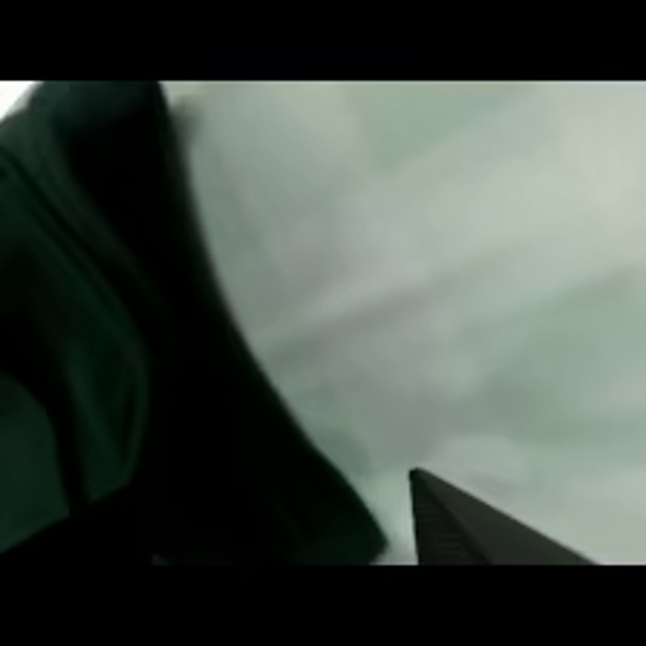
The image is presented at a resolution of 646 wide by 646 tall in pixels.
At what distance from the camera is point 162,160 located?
19.7 cm

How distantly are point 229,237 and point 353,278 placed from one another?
4.2 cm

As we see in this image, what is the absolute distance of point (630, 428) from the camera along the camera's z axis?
6.01 inches

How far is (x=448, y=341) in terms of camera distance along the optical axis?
0.168 meters

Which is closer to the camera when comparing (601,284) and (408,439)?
(601,284)

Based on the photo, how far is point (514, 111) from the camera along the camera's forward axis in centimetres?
15.0

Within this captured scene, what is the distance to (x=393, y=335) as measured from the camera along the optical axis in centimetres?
17.5

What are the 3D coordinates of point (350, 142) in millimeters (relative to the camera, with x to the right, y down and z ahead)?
(18, -55, 168)

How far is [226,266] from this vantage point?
0.649 ft

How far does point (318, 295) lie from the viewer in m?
0.183

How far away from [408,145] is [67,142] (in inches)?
4.13

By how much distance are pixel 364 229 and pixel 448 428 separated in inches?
2.25

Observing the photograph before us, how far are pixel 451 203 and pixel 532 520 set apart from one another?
83 millimetres

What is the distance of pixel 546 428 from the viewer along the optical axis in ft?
0.534

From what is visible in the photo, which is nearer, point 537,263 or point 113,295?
point 537,263

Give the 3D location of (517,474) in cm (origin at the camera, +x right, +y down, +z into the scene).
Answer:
(6.1, 2.9, 16.9)

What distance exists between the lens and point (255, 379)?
202 millimetres

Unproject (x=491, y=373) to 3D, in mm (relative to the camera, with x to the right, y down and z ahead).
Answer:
(53, 3, 165)

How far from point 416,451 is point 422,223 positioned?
61 millimetres

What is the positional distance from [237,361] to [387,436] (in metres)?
0.051
